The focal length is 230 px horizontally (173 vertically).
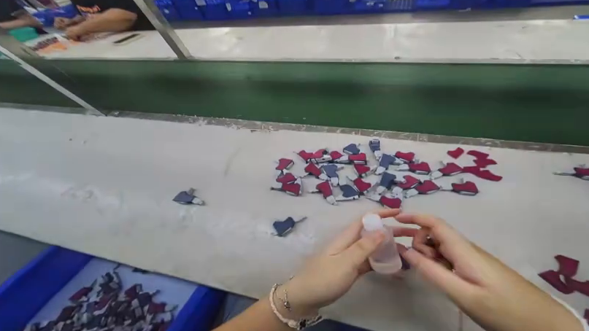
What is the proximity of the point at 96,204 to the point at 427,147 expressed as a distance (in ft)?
2.379

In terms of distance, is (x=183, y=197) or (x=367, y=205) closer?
(x=367, y=205)

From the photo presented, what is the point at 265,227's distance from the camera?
412 mm

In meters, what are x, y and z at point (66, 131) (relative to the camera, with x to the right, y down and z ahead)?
(-0.665, -0.135, 0.730)

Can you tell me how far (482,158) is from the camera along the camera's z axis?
40.9 cm

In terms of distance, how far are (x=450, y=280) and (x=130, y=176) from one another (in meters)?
0.643

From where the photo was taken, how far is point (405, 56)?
2.297ft

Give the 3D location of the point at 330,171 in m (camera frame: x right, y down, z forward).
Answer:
(0.073, 0.013, 0.442)

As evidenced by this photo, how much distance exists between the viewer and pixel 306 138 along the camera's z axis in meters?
0.514

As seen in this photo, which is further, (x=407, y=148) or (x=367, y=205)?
(x=407, y=148)

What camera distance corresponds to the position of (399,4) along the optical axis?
8.159ft

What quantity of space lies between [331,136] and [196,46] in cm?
90.6

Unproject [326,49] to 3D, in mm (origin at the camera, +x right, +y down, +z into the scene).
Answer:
(125, -588, 820)

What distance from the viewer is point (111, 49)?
1208 mm

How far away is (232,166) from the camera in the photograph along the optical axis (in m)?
0.509

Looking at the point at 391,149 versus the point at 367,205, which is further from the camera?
the point at 391,149

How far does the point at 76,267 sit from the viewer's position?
68.3 centimetres

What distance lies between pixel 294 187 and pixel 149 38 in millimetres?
1378

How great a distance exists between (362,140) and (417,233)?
0.936ft

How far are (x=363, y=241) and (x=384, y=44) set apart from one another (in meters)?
0.942

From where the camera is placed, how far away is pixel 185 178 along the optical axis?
0.530 metres
